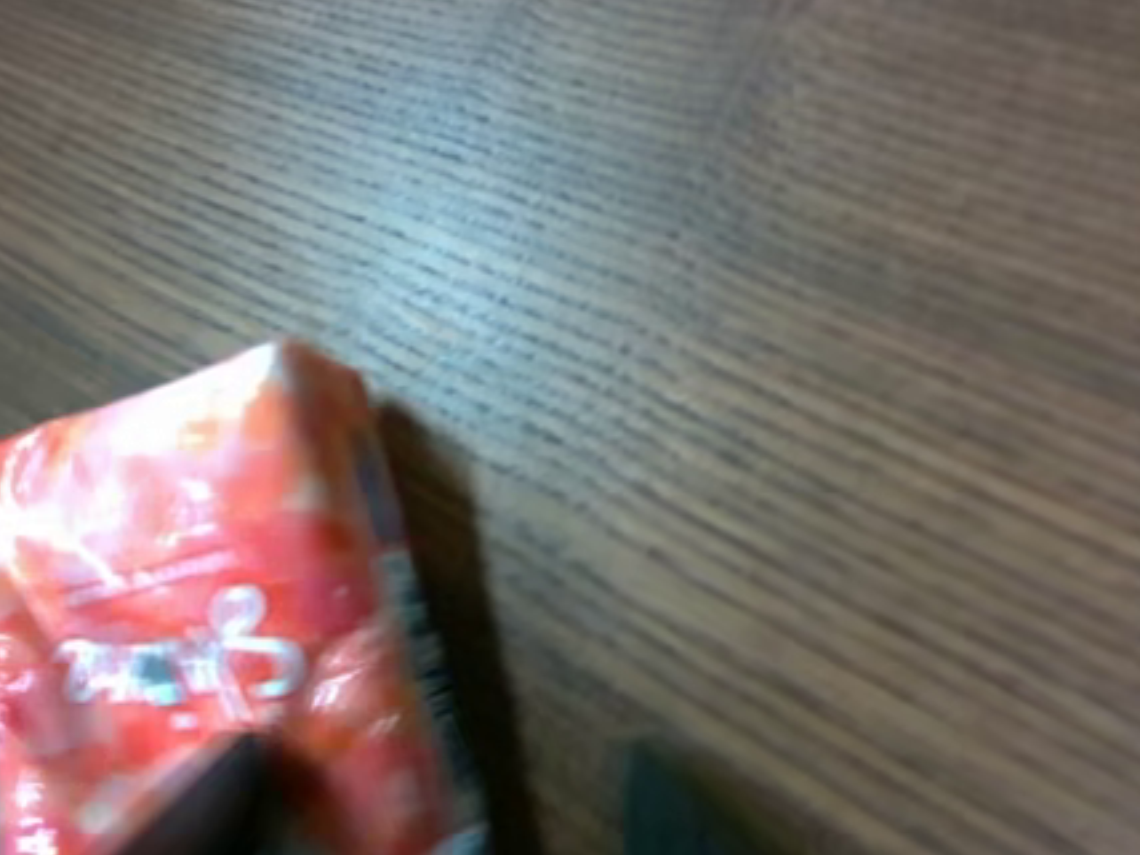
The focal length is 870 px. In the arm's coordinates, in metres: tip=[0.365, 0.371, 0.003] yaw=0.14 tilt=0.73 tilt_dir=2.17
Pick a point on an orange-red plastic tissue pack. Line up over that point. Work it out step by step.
Orange-red plastic tissue pack: pixel (177, 539)
Spot straight below the gripper: (442, 775)
Offset right in the image ≈ -0.026 m
Offset up in the image ≈ 0.025 m
Image right, in the arm's axes = (cos(yaw), sin(yaw)) = (cos(0.14), sin(0.14)) = (0.990, 0.140)
Image up, in the arm's axes = (-sin(yaw), cos(yaw)) = (-0.140, 0.990)
Move = offset right × image right + offset up × image up = -0.026 × (0.990, 0.140) + 0.025 × (-0.140, 0.990) = (-0.029, 0.021) m
Goal = tip + move = (0.365, 0.371) + (-0.029, 0.021) = (0.336, 0.392) m
Distance to move = √((-0.029)² + 0.021²) = 0.036 m
Lined up before the move (within 0.02 m)? 0.036 ≥ 0.02, so no
